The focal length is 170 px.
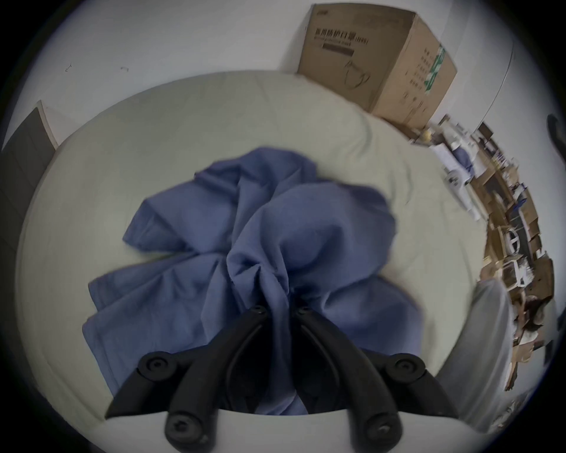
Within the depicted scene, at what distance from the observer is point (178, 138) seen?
0.741ft

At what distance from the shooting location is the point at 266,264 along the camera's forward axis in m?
0.097

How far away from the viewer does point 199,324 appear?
0.108 m

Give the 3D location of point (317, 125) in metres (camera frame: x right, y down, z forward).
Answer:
(0.071, -0.213, 0.306)

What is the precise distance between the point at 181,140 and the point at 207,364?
0.988 feet

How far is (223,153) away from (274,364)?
248 millimetres

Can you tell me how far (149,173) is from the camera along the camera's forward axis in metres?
0.181

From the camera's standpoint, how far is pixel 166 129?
0.238 m

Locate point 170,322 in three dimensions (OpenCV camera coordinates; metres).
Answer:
(-0.093, 0.079, 0.103)

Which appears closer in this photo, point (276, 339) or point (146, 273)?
point (276, 339)

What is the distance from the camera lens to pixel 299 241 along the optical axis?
4.15 inches

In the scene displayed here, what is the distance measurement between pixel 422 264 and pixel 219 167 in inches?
11.57

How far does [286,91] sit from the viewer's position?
0.416 meters

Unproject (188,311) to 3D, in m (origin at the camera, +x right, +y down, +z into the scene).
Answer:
(-0.077, 0.068, 0.111)

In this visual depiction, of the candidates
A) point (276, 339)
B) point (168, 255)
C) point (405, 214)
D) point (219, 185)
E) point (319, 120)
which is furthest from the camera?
point (319, 120)

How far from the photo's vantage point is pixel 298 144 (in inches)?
9.97

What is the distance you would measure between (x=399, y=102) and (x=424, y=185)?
0.438m

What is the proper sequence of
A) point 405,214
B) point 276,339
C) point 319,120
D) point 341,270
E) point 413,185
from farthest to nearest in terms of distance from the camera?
point 319,120
point 413,185
point 405,214
point 341,270
point 276,339

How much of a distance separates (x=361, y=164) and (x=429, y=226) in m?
0.167

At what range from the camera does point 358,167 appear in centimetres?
25.1

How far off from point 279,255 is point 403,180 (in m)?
0.311

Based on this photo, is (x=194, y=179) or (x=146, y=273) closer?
(x=146, y=273)

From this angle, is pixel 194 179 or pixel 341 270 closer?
pixel 341 270
